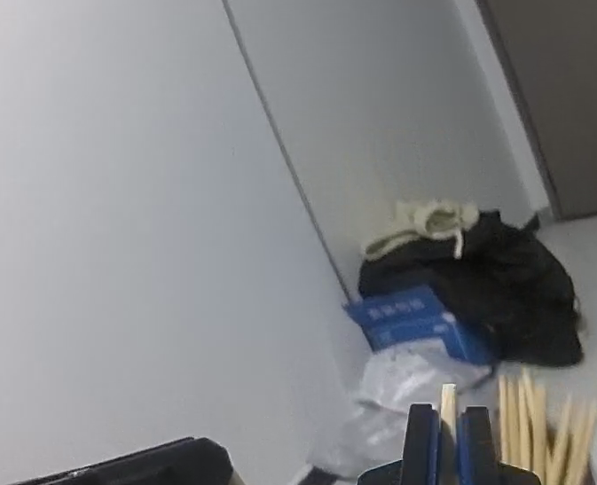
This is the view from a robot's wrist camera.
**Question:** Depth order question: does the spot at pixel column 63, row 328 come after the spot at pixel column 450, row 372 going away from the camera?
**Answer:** No

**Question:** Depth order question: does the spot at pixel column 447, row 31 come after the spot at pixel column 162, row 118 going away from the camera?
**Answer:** Yes

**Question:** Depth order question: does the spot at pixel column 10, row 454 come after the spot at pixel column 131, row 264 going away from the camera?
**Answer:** No

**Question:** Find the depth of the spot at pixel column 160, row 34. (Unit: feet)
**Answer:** It's 4.1 ft away.

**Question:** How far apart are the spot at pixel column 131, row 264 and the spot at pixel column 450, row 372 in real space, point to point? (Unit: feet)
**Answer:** About 2.6 ft apart.

